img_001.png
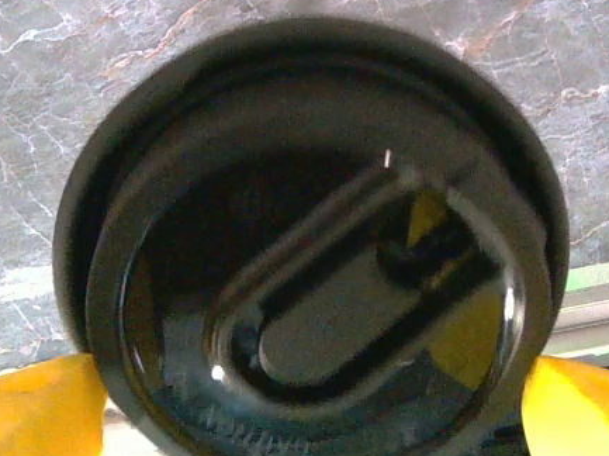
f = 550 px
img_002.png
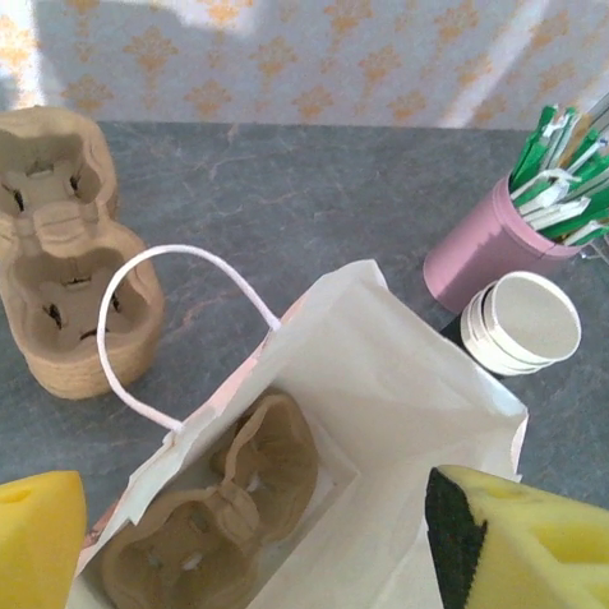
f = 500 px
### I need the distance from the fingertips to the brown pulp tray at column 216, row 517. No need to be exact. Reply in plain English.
Roughly 31 centimetres.

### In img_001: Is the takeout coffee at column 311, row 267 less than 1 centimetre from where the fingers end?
No

